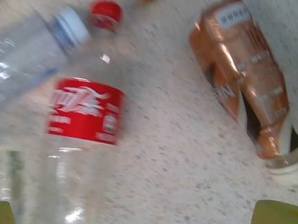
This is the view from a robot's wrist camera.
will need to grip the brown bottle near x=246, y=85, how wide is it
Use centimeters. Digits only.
5.1
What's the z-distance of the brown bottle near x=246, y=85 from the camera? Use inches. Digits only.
8.3
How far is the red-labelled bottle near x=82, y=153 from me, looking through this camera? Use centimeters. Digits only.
26.1
